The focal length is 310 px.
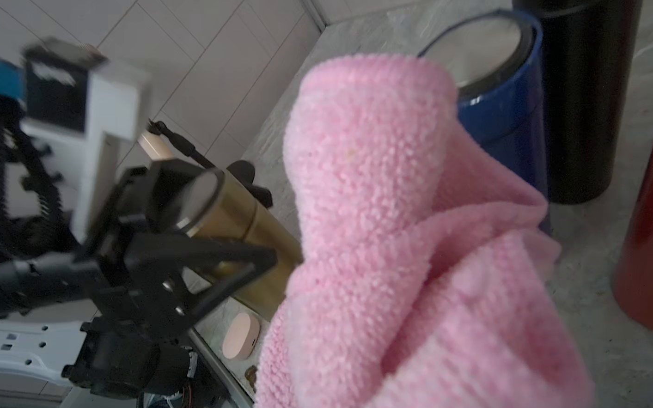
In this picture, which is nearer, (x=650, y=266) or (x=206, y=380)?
(x=650, y=266)

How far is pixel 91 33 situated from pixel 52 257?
57.5 cm

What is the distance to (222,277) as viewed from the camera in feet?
0.696

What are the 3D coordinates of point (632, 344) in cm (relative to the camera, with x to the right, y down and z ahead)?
(23.9, 10.1, 22.7)

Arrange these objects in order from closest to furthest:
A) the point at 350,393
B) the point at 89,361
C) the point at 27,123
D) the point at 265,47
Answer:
the point at 350,393 → the point at 27,123 → the point at 89,361 → the point at 265,47

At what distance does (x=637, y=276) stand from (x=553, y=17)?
16.4cm

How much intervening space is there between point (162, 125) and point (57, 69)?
454mm

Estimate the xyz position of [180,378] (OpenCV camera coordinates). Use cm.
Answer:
(-21.0, 23.5, 44.4)

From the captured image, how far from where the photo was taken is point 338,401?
0.183 feet

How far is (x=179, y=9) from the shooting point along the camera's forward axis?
67.6 centimetres

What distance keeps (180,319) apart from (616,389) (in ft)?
1.049

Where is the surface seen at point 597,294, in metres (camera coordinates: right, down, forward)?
(0.234, 0.073, 0.256)

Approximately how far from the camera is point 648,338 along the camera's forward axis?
224 millimetres

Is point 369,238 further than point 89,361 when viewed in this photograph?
No

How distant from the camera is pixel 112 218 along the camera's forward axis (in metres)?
0.196

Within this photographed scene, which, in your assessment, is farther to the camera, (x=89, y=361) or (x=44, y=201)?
(x=89, y=361)

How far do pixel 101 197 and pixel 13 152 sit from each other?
43 millimetres

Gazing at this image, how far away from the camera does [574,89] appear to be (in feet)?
0.690

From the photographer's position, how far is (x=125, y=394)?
1.261 feet

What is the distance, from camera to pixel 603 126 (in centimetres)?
23.2

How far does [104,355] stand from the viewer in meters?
0.364

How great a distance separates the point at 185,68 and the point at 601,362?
2.644 ft

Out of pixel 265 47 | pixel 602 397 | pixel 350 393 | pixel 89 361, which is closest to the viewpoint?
pixel 350 393
